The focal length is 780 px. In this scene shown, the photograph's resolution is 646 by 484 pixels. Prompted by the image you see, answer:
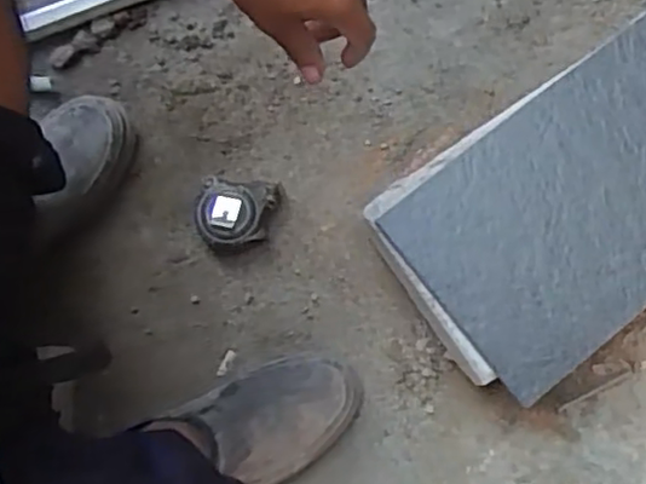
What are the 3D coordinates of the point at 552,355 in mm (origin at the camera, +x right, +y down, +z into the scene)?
(208, 103, 700)

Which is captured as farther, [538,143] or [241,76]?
[241,76]

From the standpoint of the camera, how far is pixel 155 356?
2.626ft

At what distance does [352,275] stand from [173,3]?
0.361 meters

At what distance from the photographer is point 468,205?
28.51 inches

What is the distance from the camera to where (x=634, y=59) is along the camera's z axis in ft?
2.467

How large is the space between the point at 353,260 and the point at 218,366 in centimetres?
17.3

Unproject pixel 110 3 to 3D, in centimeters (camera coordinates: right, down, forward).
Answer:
(-23.0, -26.0, 85.5)

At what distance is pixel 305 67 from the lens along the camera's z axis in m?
0.537

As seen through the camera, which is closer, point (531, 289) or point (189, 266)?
point (531, 289)

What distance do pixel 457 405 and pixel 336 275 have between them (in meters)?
0.180

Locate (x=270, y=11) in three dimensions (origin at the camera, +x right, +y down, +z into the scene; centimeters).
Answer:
(-3.3, -14.5, 48.8)

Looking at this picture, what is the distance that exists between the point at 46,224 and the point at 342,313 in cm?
30.6

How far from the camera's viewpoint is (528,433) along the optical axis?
2.524 feet

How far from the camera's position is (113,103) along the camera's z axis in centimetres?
83.6

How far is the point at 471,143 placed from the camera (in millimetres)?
741

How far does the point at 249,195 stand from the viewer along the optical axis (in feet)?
2.589

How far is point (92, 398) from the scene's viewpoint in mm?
790

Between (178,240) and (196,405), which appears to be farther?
(178,240)

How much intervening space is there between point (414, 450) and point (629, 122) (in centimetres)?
38.4

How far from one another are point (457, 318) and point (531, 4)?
389mm
